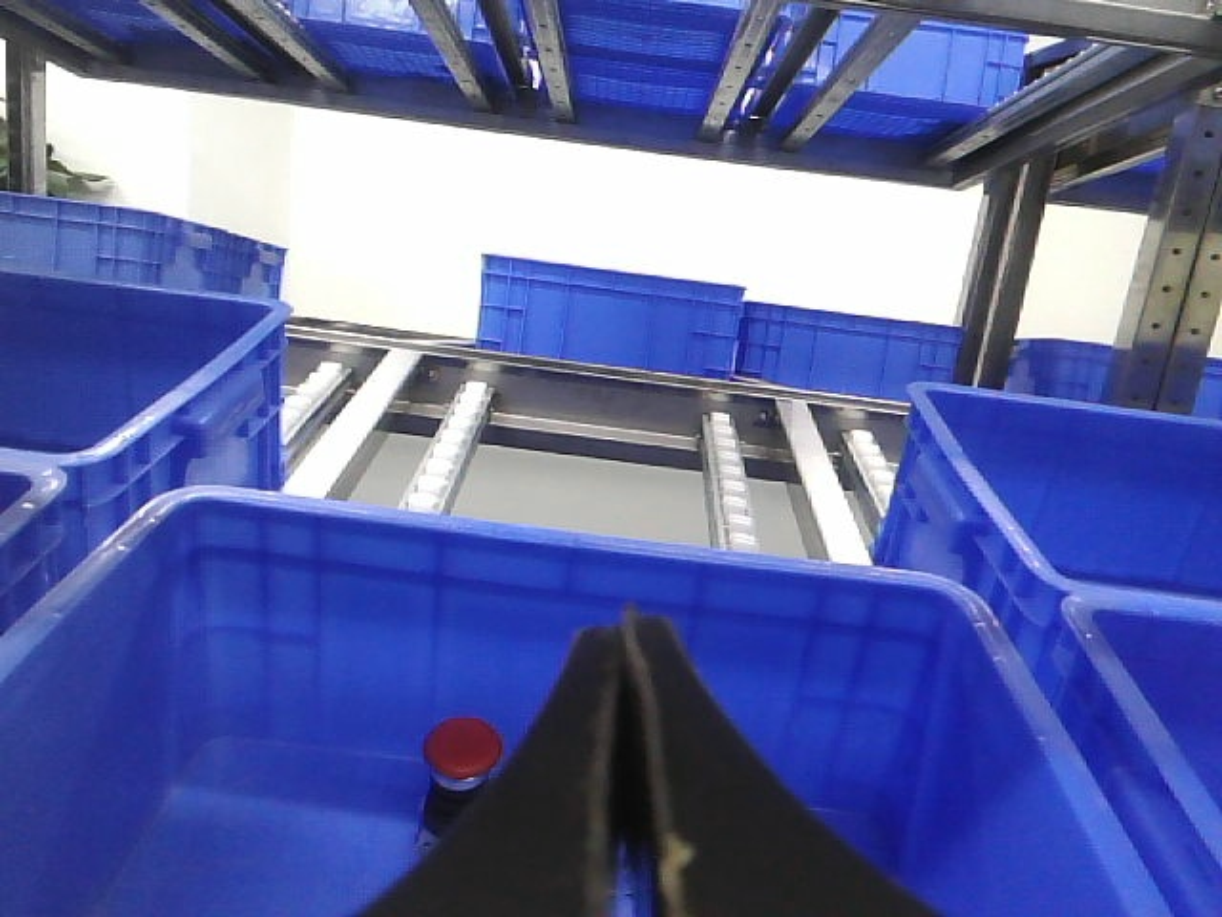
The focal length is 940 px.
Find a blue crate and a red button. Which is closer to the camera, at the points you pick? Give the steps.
Blue crate: pixel (545, 310), depth ≈ 152.5 cm
Red button: pixel (464, 746), depth ≈ 46.7 cm
Compare the depths: 46.7 < 152.5
Answer: red button
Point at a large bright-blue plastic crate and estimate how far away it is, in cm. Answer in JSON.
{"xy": [222, 696], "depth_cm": 53.6}
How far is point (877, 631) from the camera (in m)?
0.507
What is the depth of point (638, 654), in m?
0.102
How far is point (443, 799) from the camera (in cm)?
46.7
